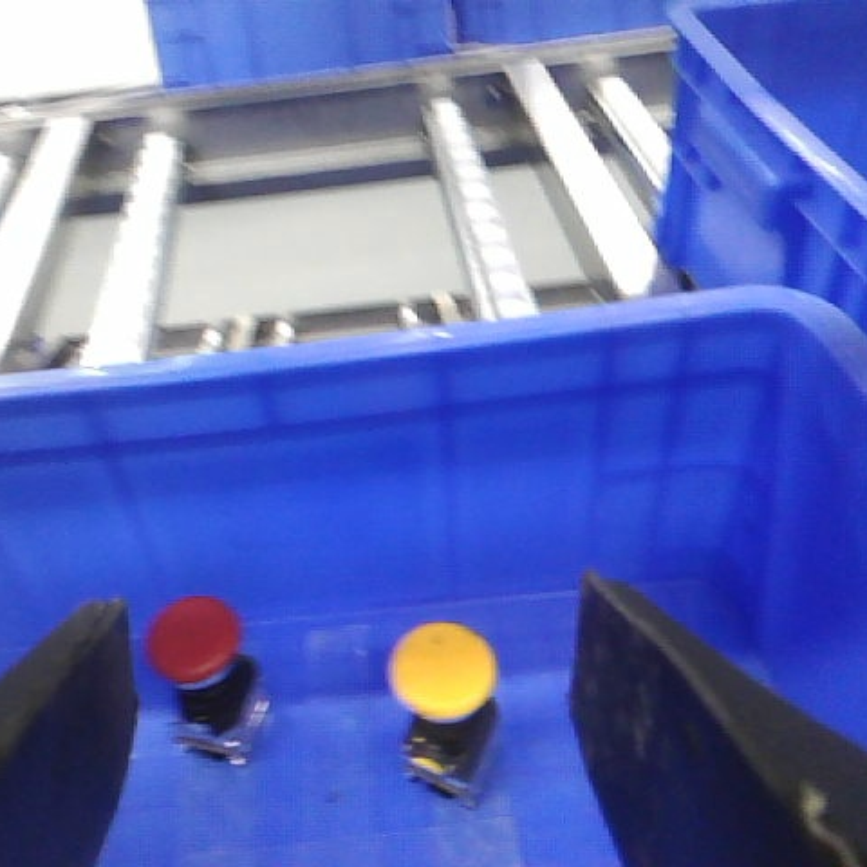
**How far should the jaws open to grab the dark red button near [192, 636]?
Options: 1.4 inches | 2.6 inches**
1.4 inches

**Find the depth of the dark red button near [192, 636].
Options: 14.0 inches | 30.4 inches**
14.0 inches

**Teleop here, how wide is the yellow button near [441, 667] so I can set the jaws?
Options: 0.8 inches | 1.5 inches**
1.5 inches

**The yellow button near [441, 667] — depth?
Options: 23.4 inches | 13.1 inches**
13.1 inches

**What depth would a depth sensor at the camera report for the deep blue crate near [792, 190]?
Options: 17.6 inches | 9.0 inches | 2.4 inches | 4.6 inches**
17.6 inches

